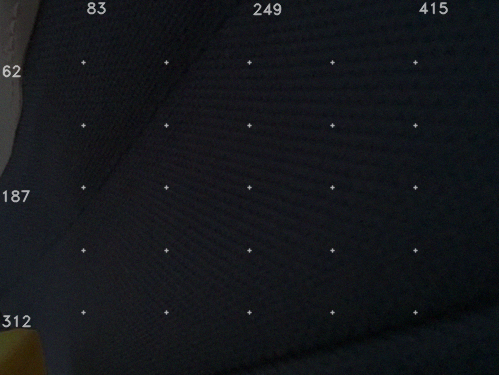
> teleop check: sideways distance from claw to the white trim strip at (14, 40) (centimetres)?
3.4 centimetres to the left
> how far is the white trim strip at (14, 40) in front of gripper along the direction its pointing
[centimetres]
1.7 centimetres
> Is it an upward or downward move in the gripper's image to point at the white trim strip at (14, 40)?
up
